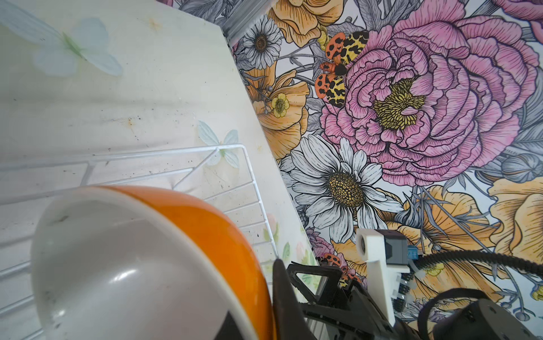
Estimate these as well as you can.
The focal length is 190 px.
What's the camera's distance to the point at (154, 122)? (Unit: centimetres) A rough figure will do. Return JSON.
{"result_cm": 29}
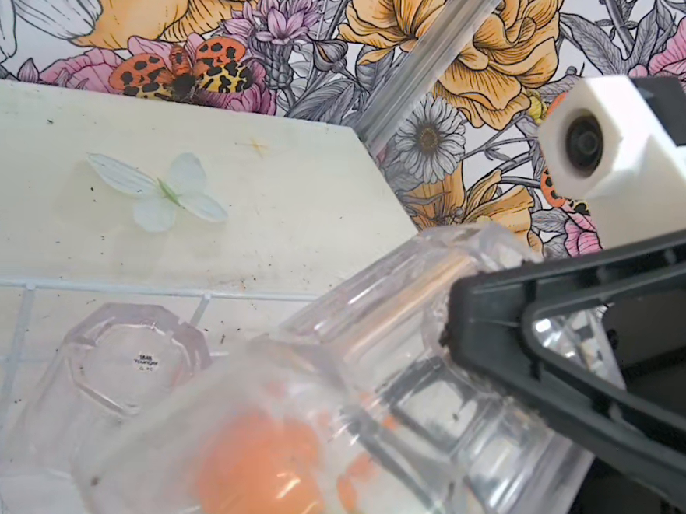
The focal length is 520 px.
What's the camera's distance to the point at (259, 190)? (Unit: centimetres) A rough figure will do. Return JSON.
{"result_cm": 59}
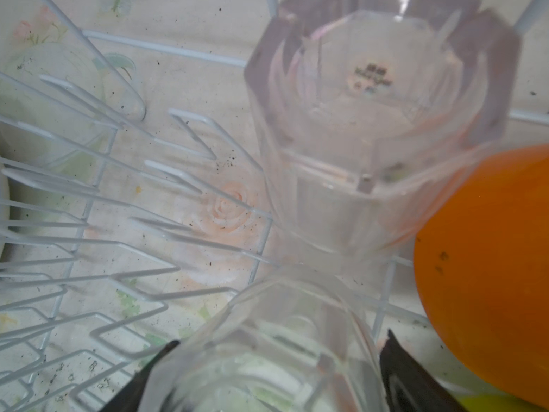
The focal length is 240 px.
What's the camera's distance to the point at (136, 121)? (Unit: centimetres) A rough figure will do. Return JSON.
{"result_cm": 23}
